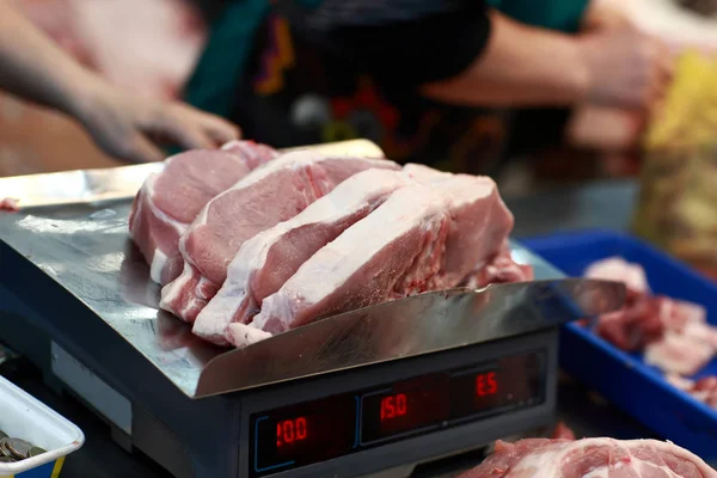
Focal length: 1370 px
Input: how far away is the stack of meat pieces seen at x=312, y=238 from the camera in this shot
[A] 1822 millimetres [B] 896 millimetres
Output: [B] 896 millimetres
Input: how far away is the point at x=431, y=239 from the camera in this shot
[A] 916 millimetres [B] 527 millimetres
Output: [A] 916 millimetres
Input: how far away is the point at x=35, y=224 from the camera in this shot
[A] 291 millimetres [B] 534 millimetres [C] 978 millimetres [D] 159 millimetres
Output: [C] 978 millimetres
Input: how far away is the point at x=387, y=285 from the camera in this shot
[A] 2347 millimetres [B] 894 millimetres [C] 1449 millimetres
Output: [B] 894 millimetres
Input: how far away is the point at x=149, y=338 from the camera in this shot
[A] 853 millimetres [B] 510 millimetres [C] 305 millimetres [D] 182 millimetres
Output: [A] 853 millimetres
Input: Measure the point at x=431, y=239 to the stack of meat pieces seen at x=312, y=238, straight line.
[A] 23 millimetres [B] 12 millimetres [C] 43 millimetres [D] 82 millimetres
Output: [D] 82 millimetres
